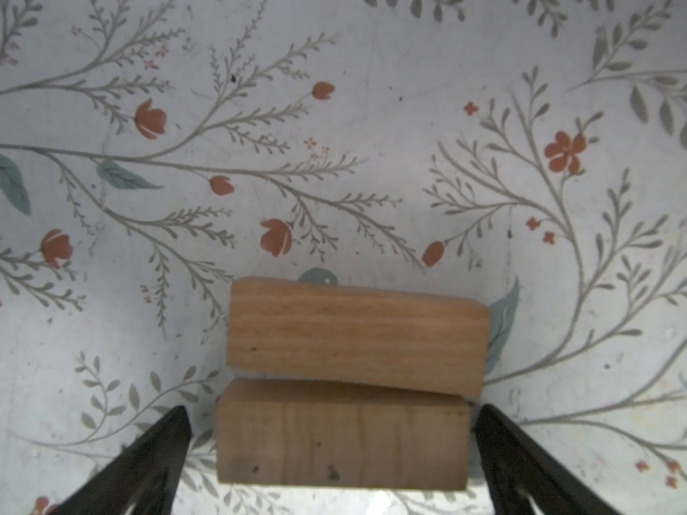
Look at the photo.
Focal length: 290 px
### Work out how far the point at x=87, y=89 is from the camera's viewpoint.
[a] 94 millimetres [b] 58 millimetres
a

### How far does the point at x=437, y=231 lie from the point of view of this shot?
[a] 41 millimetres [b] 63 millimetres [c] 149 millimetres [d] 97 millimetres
d

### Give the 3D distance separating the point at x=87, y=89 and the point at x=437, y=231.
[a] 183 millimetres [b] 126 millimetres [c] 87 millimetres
b

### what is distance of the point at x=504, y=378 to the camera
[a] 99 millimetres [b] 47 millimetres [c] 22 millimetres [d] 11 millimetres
a

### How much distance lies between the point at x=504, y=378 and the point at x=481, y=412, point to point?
14 millimetres

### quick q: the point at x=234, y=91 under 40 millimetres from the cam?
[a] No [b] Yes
a

